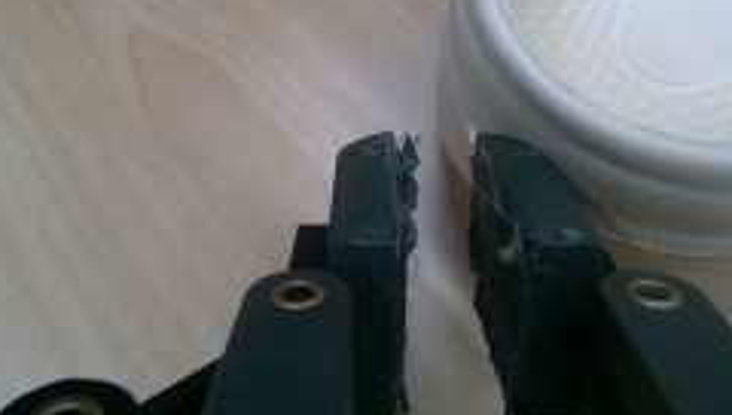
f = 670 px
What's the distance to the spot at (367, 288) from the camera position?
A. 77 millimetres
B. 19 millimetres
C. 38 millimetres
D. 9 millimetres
A
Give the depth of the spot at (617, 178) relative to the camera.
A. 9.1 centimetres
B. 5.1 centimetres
A
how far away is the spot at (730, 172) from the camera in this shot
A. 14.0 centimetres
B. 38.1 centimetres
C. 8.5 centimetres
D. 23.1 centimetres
C
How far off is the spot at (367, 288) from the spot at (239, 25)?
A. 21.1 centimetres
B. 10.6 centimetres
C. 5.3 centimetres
B
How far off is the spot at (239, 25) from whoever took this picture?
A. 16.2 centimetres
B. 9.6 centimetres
A
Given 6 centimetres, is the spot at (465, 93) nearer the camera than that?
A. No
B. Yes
A
